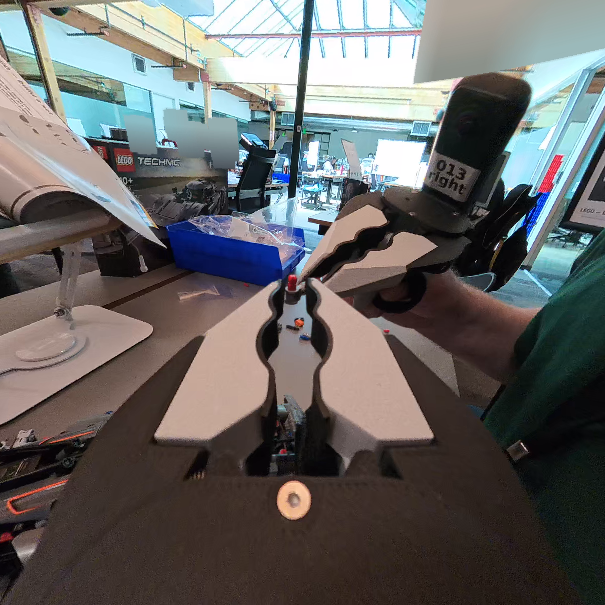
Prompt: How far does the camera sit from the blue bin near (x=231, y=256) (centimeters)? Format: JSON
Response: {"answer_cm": 62.0}

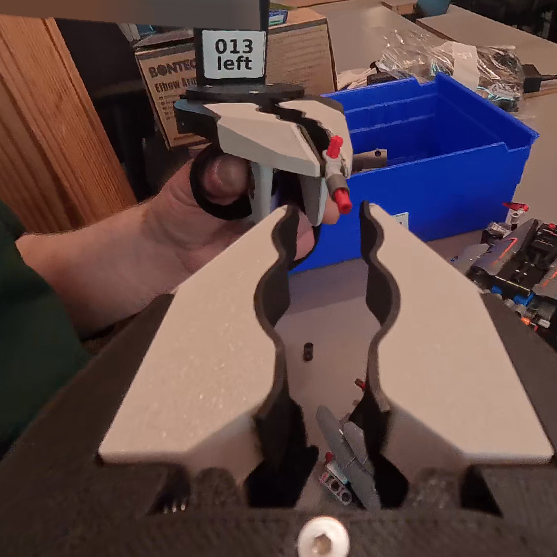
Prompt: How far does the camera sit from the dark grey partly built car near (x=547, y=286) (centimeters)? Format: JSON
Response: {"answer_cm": 27.4}

